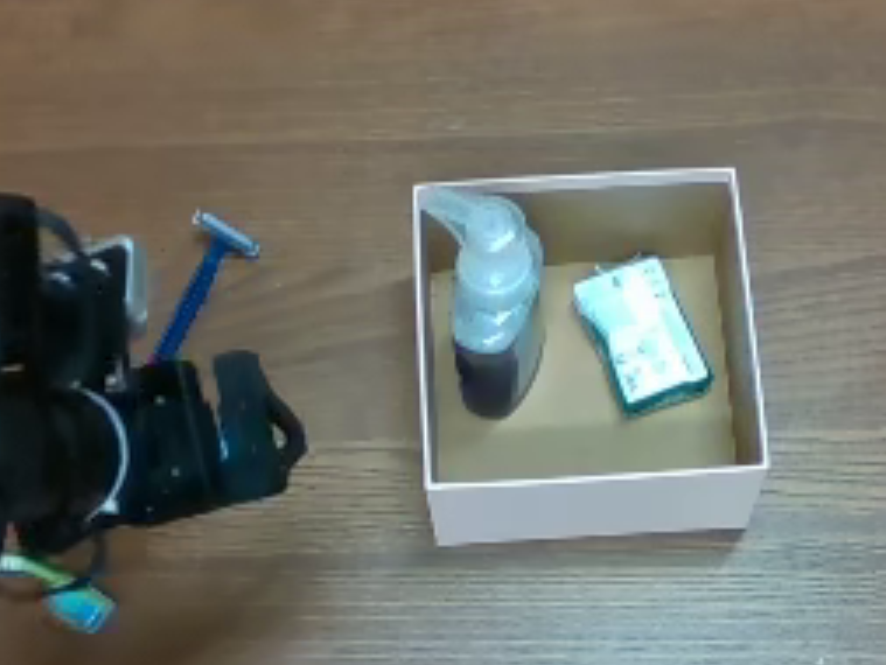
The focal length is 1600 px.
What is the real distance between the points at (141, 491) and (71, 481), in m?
0.053
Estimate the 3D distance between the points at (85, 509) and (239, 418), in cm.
7.8
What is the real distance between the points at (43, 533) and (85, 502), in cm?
6.2
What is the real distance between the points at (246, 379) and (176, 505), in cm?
6.5
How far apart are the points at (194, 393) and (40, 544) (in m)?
0.101
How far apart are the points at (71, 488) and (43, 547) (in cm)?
7.8
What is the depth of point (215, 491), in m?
0.696
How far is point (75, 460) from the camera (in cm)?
64.8
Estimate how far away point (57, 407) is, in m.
0.649
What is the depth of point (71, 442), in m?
0.647
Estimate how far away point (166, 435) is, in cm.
69.6
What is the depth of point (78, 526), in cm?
71.1
